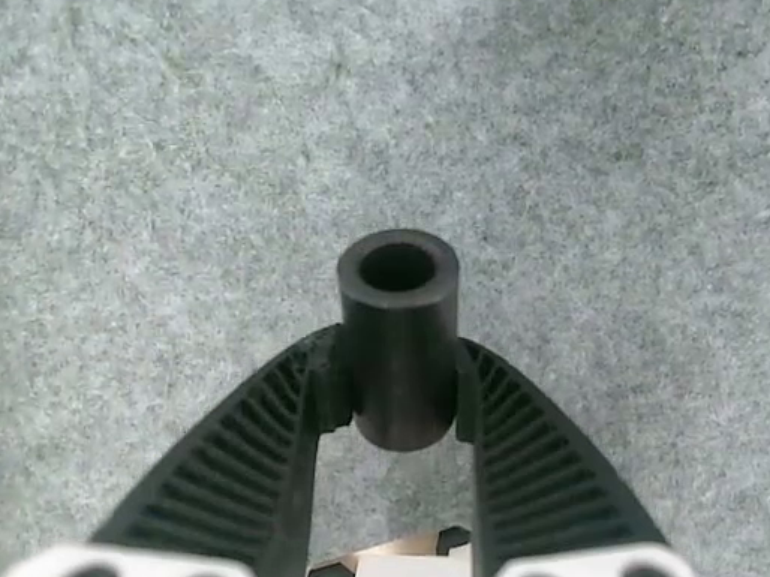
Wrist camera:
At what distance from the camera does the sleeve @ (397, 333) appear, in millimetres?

about 112 mm

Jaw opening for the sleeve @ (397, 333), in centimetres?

about 2.0 cm

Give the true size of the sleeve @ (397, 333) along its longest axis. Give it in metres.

about 0.044 m

